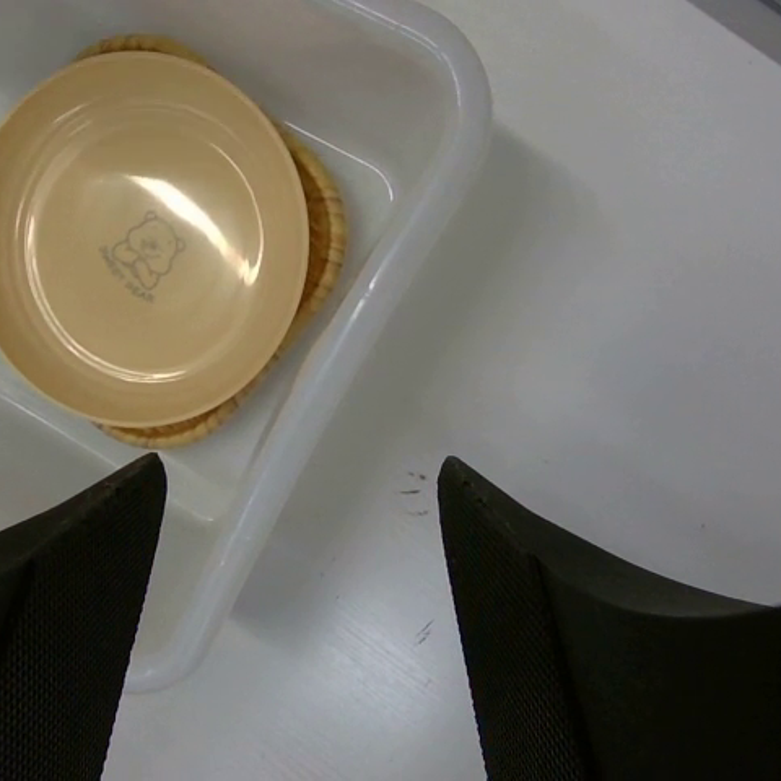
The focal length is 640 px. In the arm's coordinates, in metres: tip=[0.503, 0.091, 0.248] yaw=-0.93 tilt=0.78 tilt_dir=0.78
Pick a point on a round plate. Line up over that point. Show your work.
Round plate: pixel (135, 244)
Spot straight below the gripper: (370, 380)
Offset right in the picture ≈ -0.128 m
Offset up in the picture ≈ 0.076 m
Picture right, in the arm's axes = (cos(yaw), sin(yaw)) = (cos(-0.93), sin(-0.93)) = (0.598, -0.802)
Picture up, in the arm's axes = (-sin(yaw), cos(yaw)) = (0.802, 0.598)
Move = offset right * picture right + offset up * picture up = -0.128 * (0.598, -0.802) + 0.076 * (0.802, 0.598) = (-0.016, 0.148) m
Goal = tip + move = (0.503, 0.091) + (-0.016, 0.148) = (0.487, 0.239) m
Length of the move = sqrt((-0.016)^2 + 0.148^2) = 0.149 m
Lined up before the move (within 0.02 m)? 0.149 >= 0.02, so no
